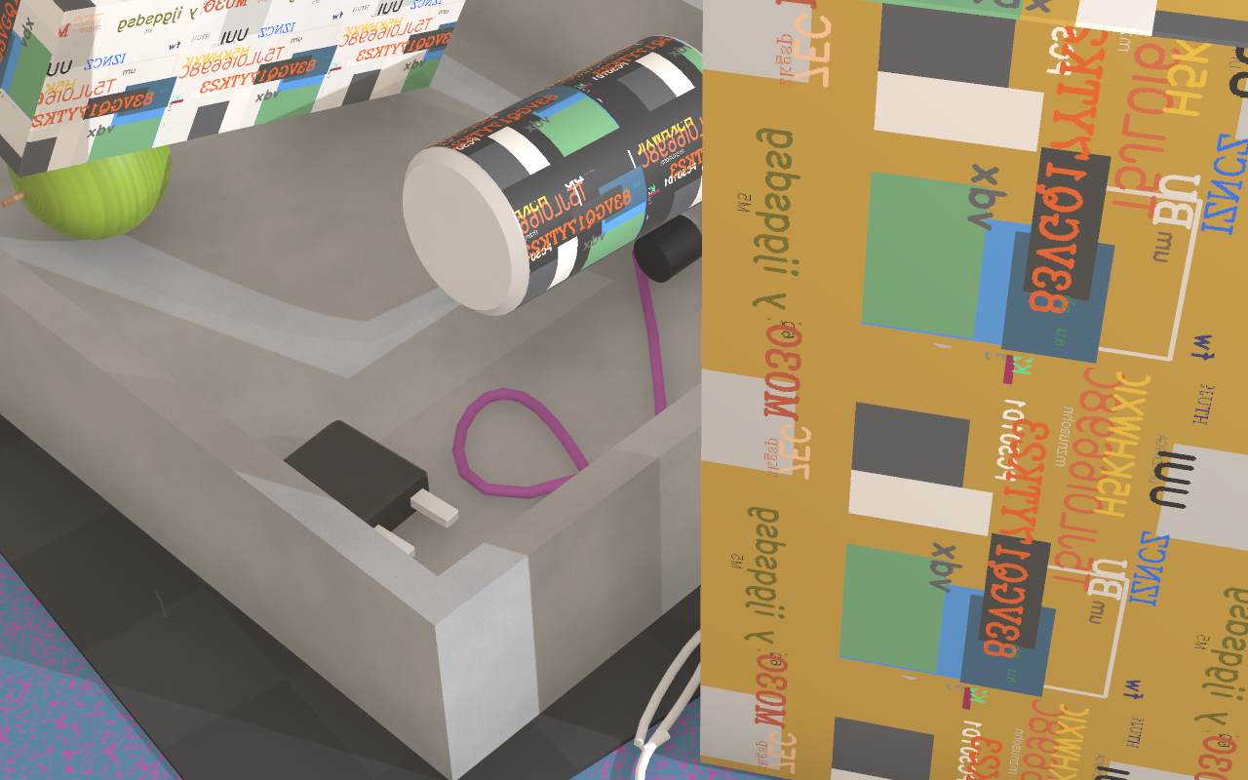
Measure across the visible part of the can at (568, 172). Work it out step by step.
Actual size ≈ 6.5 cm
Edge pixels: (529, 95), (610, 253)
Size in the image = sqrt((610 - 529)^2 + (253 - 95)^2) = 178 px
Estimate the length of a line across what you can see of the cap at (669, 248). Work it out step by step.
Actual size ≈ 1.8 cm
Edge pixels: (656, 229), (683, 268)
Size in the image = sqrt((683 - 656)^2 + (268 - 229)^2) = 47 px
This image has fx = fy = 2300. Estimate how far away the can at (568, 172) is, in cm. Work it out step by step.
Distance from the camera = focal length * actual size / size in the image = 2300 * 6.5 / 178 = 84.0 cm
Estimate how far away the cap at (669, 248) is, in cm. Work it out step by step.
Distance from the camera = focal length * actual size / size in the image = 2300 * 1.8 / 47 = 88.1 cm
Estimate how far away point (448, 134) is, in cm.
96.6
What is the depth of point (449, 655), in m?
0.686
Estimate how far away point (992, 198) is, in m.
0.550
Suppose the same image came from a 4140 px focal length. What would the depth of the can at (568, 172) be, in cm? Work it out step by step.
Distance from the camera = focal length * actual size / size in the image = 4140 * 6.5 / 178 = 151.2 cm
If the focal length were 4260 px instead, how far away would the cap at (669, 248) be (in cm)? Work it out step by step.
Distance from the camera = focal length * actual size / size in the image = 4260 * 1.8 / 47 = 163.1 cm
